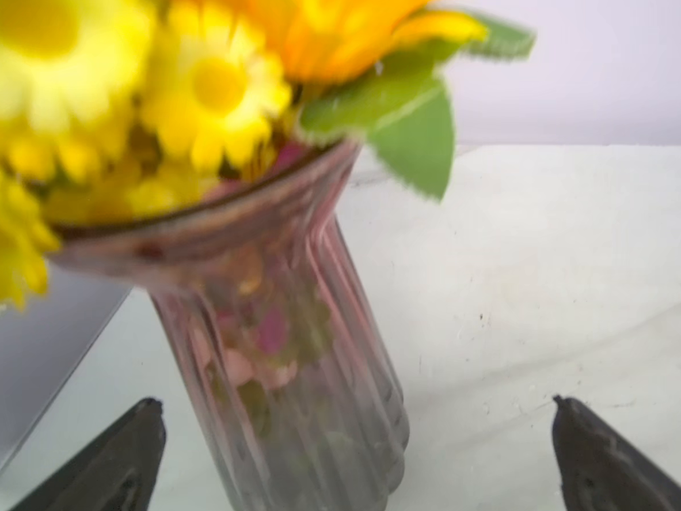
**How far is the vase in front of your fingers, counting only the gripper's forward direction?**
0.9 in

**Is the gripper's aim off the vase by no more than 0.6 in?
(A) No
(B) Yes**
A

